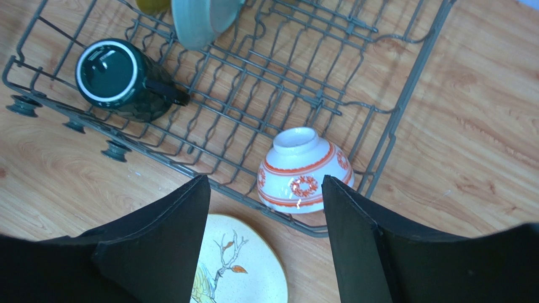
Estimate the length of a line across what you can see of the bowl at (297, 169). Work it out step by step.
Actual size: about 9.2 cm
Opposite edges: (279, 211), (328, 141)
Size in the image = sqrt((328 - 279)^2 + (211 - 141)^2) = 85 px
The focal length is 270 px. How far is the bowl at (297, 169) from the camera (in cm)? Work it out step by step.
Depth = focal length * actual size / size in the image = 270 * 9.2 / 85 = 29.2 cm
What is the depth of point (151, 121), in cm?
38.9
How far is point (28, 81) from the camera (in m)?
0.399
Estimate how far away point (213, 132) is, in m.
0.387
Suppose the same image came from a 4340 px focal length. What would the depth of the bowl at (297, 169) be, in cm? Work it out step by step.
Depth = focal length * actual size / size in the image = 4340 * 9.2 / 85 = 469.7 cm
